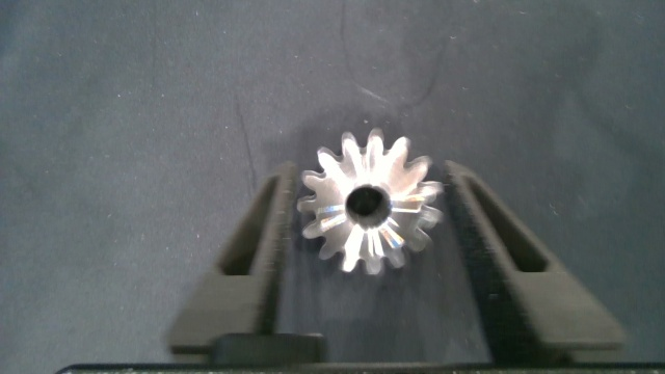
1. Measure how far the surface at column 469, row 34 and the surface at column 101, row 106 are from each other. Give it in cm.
Going straight from the surface at column 469, row 34 to the surface at column 101, row 106 covers 16.3 cm.
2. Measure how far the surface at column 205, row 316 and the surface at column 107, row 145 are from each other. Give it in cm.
Going straight from the surface at column 205, row 316 to the surface at column 107, row 145 covers 12.4 cm.
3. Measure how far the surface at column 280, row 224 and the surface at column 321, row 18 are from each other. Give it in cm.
Going straight from the surface at column 280, row 224 to the surface at column 321, row 18 covers 9.7 cm.
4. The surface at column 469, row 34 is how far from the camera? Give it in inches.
Looking through the camera, the surface at column 469, row 34 is about 5.5 in away.
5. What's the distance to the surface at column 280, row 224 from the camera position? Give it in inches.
The surface at column 280, row 224 sits 3.6 in from the camera.
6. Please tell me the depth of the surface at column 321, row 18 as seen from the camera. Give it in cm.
The camera is separated from the surface at column 321, row 18 by 14.2 cm.
